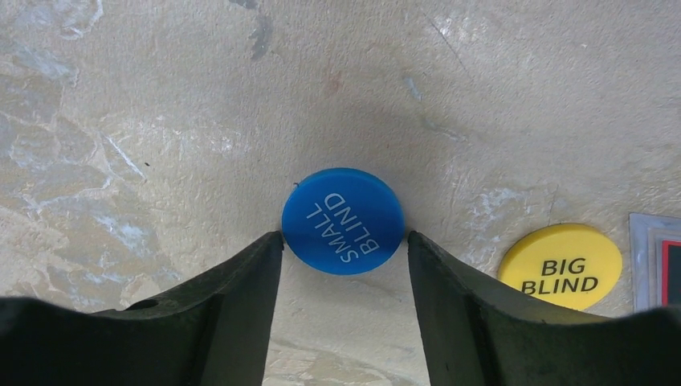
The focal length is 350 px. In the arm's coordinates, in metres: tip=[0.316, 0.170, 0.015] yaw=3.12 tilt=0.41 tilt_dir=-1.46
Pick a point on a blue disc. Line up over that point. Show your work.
Blue disc: at (341, 217)
Going straight down, the gripper lands at: (342, 257)
Offset right in the picture ≈ 0.000 m
Offset up in the picture ≈ 0.020 m
Picture right, in the arm's axes = (cos(yaw), sin(yaw)) = (cos(3.12), sin(3.12)) = (-1.000, 0.022)
Picture up, in the arm's axes = (-sin(yaw), cos(yaw)) = (-0.022, -1.000)
Move = offset right × picture right + offset up × picture up = 0.000 × (-1.000, 0.022) + 0.020 × (-0.022, -1.000) = (0.000, -0.020) m
Target = tip + move = (0.316, 0.170) + (0.000, -0.020) = (0.316, 0.150) m
Distance to move = √(0.000² + (-0.020)²) = 0.02000 m
Already lined up (within 0.02 m)? 0.02000 ≥ 0.02, so no
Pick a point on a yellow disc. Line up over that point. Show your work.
Yellow disc: at (561, 265)
Going straight down, the gripper lands at: (342, 257)
Offset right in the picture ≈ 0.094 m
Offset up in the picture ≈ -0.003 m
Picture right, in the arm's axes = (cos(yaw), sin(yaw)) = (cos(3.12), sin(3.12)) = (-1.000, 0.022)
Picture up, in the arm's axes = (-sin(yaw), cos(yaw)) = (-0.022, -1.000)
Move = offset right × picture right + offset up × picture up = 0.094 × (-1.000, 0.022) + (-0.003) × (-0.022, -1.000) = (-0.094, 0.005) m
Target = tip + move = (0.316, 0.170) + (-0.094, 0.005) = (0.222, 0.175) m
Distance to move = √((-0.094)² + 0.005²) = 0.094 m
Already lined up (within 0.02 m)? 0.094 ≥ 0.02, so no
